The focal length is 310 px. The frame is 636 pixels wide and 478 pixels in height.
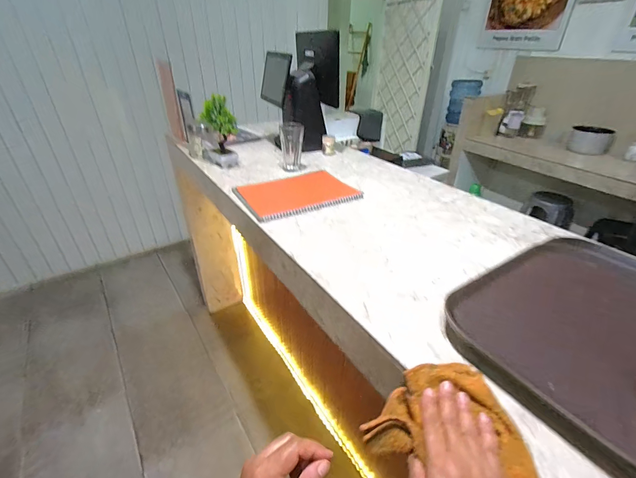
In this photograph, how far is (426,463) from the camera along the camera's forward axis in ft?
1.040

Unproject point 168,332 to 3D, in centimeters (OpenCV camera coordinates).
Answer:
(-99.4, 61.8, 206.2)

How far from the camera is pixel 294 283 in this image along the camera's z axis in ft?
2.198

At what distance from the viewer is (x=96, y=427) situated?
5.194 ft

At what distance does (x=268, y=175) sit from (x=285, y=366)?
4.019 ft

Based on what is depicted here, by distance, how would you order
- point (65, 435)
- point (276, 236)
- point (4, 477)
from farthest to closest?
1. point (65, 435)
2. point (4, 477)
3. point (276, 236)

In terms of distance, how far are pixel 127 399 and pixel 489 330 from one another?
6.288ft

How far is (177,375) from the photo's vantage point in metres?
1.736

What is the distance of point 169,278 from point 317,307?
2.199 metres

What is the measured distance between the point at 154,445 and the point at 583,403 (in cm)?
173.7

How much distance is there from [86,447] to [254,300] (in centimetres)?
106.0

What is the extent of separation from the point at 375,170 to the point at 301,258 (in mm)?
642

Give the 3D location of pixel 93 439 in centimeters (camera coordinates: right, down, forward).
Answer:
(-110.2, 98.6, 152.6)

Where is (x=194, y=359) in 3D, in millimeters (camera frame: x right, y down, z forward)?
(-738, 718, 1848)

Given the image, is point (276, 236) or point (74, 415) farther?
point (74, 415)

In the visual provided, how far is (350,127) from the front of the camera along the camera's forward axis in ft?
6.952

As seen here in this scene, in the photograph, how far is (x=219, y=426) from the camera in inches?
60.88

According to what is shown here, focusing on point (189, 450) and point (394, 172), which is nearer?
point (394, 172)

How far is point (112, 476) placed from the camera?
1.381 meters

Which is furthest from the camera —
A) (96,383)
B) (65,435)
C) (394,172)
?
(96,383)

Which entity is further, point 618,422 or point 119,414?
point 119,414

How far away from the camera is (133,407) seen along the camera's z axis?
64.27 inches

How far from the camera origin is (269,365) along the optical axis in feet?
6.068
